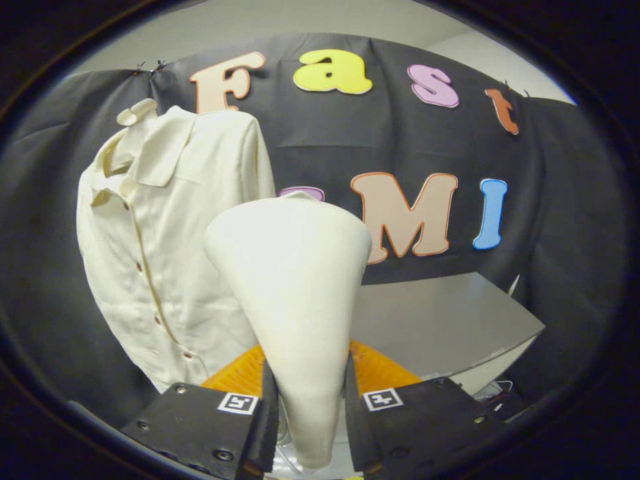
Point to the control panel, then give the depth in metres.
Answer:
No control panel visible.
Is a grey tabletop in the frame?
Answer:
Yes.
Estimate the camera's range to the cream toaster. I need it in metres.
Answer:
No cream toaster in this image.
